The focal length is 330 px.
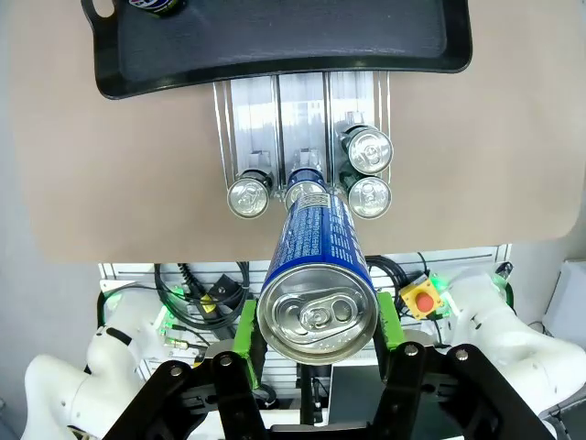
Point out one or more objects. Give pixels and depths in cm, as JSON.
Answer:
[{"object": "can", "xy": [316, 275], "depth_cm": 13.9}]

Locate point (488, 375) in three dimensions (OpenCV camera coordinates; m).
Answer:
(0.064, 0.049, 0.087)

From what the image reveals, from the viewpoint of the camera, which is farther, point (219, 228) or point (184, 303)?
point (184, 303)

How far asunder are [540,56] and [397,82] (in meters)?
0.30

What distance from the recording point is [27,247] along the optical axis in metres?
1.69

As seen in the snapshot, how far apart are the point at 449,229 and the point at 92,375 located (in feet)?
2.33

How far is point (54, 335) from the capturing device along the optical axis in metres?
1.94

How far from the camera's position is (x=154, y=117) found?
0.49 m

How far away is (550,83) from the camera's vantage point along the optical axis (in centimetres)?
43.6

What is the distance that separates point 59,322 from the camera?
6.188 ft

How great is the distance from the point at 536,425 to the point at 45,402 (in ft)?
2.15

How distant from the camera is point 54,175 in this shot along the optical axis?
0.53 m

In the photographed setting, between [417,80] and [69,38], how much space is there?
613mm

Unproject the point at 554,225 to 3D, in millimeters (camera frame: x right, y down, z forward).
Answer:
(538, 4, 530)

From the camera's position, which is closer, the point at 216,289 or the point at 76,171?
the point at 76,171

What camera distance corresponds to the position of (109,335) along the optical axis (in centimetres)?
59.1

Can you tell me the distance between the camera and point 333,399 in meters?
0.79

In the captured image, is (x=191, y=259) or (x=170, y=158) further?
(x=191, y=259)
